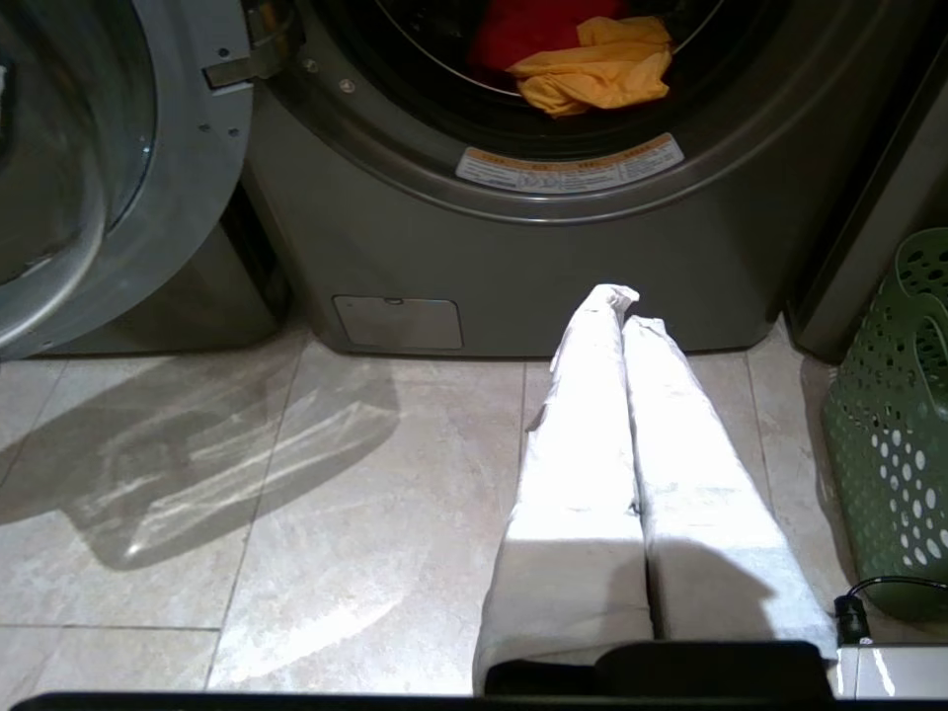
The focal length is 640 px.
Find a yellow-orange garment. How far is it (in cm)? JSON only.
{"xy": [605, 72], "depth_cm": 68.1}
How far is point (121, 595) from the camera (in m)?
0.760
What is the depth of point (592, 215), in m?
0.720
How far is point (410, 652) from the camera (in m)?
0.733
